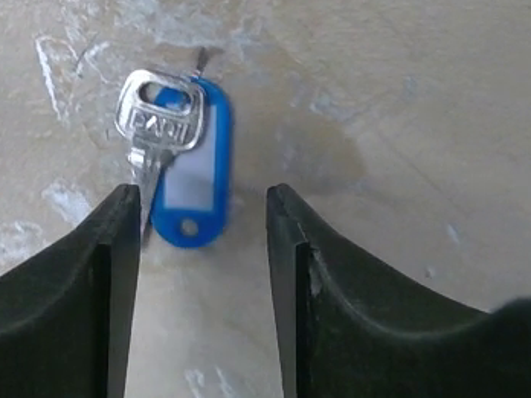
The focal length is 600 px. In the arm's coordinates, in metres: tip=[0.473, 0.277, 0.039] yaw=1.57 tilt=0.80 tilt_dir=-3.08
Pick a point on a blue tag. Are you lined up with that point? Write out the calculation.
Blue tag: at (186, 168)
Going straight down, the gripper lands at: (209, 181)
Offset right in the picture ≈ -0.007 m
Offset up in the picture ≈ 0.003 m
Picture right, in the arm's axes = (cos(yaw), sin(yaw)) = (cos(1.57), sin(1.57)) = (0.001, 1.000)
Picture up, in the arm's axes = (-sin(yaw), cos(yaw)) = (-1.000, 0.001)
Move = offset right × picture right + offset up × picture up = -0.007 × (0.001, 1.000) + 0.003 × (-1.000, 0.001) = (-0.003, -0.007) m
Goal = tip + move = (0.473, 0.277) + (-0.003, -0.007) = (0.470, 0.270) m
Distance to move = √((-0.003)² + (-0.007)²) = 0.008 m
Lined up (within 0.02 m)? 0.008 < 0.02, so yes
